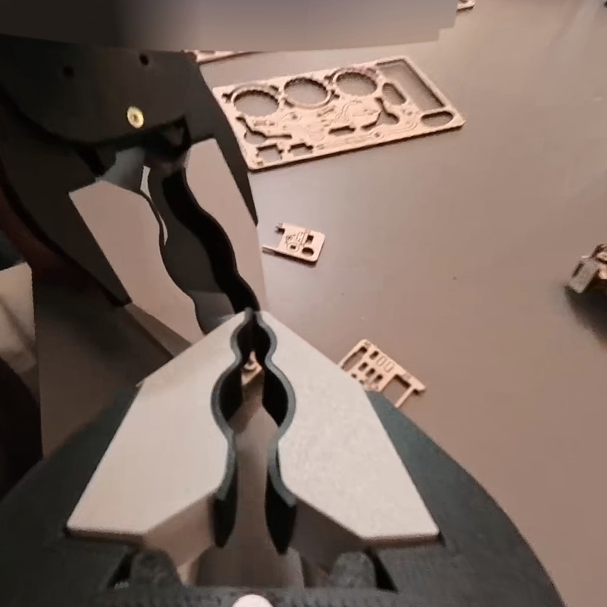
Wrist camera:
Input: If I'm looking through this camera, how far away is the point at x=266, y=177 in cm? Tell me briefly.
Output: Around 26.8cm.
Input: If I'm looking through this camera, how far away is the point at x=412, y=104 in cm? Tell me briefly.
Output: Around 32.5cm.
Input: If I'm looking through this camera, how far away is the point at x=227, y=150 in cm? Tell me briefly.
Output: Around 17.3cm.
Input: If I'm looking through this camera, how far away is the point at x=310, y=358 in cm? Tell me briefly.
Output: Around 10.6cm.
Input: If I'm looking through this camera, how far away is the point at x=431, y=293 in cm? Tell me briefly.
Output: Around 23.1cm.
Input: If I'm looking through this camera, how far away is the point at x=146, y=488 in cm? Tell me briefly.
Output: Around 6.5cm.
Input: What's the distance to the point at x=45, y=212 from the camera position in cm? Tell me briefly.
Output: Roughly 11.8cm from the viewpoint.
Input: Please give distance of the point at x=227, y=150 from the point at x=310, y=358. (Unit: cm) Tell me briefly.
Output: Close to 10.9cm.
